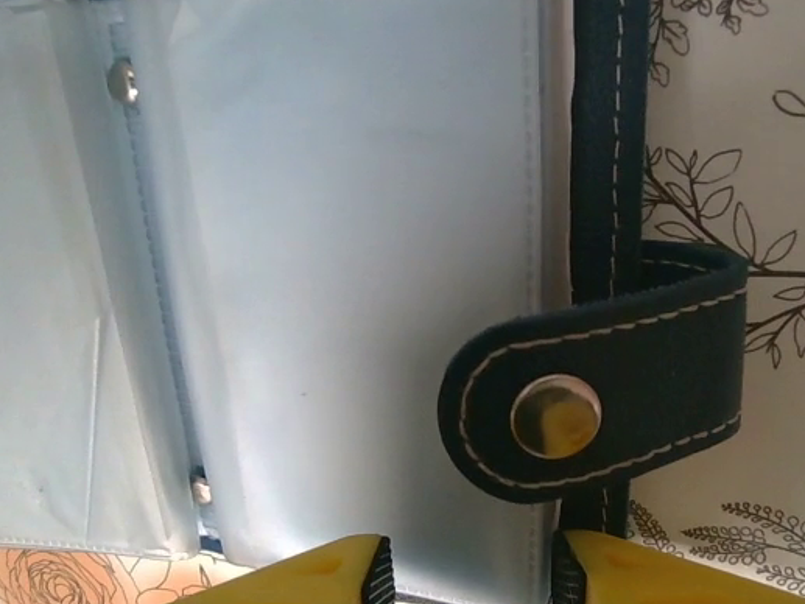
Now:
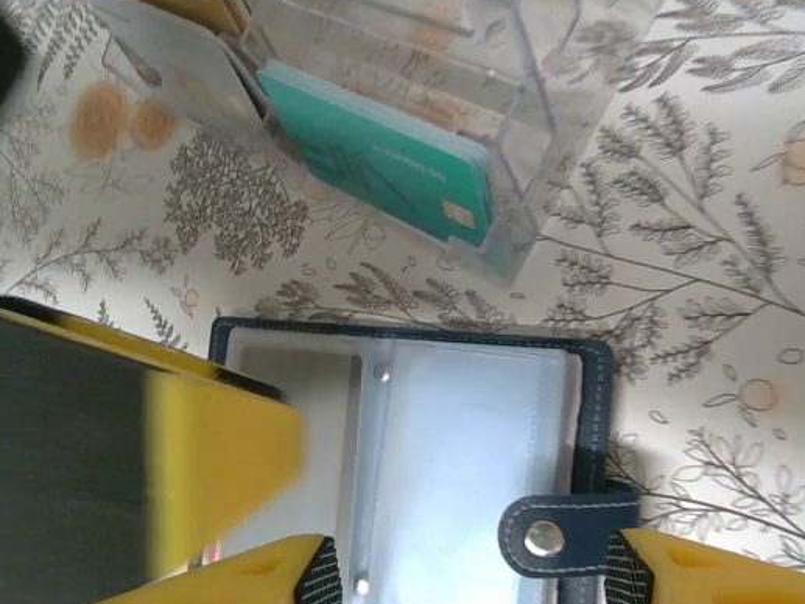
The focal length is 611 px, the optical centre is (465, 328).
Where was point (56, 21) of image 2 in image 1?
out of view
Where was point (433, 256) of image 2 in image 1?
out of view
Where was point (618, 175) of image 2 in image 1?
out of view
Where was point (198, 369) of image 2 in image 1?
out of view
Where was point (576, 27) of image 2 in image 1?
out of view
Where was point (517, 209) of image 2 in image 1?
out of view
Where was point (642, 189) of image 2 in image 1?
out of view
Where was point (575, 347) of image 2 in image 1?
out of view
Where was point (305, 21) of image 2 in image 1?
out of view
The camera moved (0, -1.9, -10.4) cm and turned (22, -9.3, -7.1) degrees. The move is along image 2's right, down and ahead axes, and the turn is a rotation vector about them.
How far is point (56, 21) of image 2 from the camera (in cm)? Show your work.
Match in image 1: out of view, so can't triangulate
Estimated depth ≈ 31.8 cm
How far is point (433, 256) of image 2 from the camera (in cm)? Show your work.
Match in image 1: out of view, so can't triangulate
Estimated depth ≈ 21.4 cm
